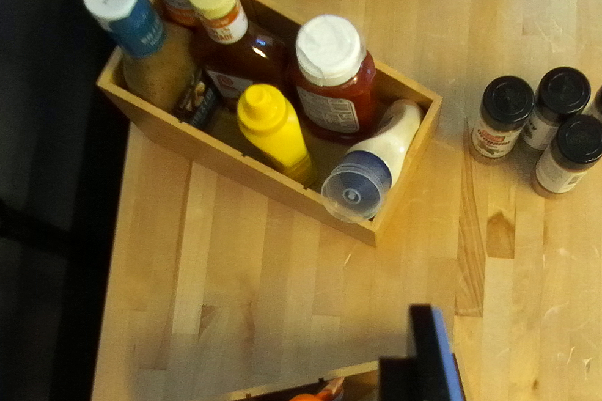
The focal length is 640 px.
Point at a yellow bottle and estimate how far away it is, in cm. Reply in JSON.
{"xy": [269, 125], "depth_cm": 52.3}
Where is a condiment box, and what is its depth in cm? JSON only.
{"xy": [217, 148], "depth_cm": 57.2}
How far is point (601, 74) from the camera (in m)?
0.666
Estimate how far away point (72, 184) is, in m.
0.870
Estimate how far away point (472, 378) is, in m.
0.623
